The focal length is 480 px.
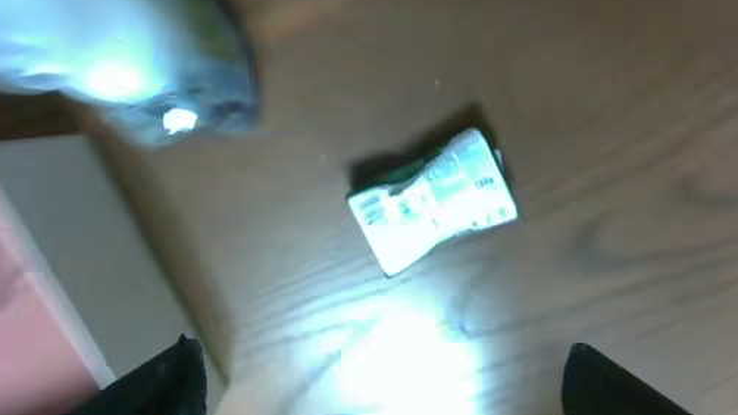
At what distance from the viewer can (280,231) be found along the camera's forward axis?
304 millimetres

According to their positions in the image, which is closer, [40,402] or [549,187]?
[549,187]

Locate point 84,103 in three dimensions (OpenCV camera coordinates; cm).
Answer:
(-17.1, -6.2, 29.0)

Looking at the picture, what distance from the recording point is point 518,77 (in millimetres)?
282

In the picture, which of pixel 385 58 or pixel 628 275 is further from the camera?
pixel 628 275

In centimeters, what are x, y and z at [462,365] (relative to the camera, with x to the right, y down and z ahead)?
(6.3, 10.7, 32.1)

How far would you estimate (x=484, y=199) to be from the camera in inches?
10.63

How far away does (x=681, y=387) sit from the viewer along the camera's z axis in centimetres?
32.3

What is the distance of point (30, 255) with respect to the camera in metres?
0.217

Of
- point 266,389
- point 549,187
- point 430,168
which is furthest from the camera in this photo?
point 266,389

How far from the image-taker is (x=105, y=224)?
27.5cm

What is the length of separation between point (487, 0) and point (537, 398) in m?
0.262

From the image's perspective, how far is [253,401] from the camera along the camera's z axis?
329 mm

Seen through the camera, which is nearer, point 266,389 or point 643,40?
point 643,40

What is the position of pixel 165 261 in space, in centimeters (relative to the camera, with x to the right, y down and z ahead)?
(-13.0, 3.4, 31.0)

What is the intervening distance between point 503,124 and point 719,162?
140 millimetres

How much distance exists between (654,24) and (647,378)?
0.764ft

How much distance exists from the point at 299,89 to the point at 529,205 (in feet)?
0.523

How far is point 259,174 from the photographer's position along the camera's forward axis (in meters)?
0.297

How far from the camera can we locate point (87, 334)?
0.736 ft

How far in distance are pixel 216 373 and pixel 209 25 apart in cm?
21.9

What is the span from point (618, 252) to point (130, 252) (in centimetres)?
30.4

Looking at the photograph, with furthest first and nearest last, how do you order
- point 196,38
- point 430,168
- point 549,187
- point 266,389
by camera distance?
point 266,389 > point 549,187 > point 430,168 > point 196,38
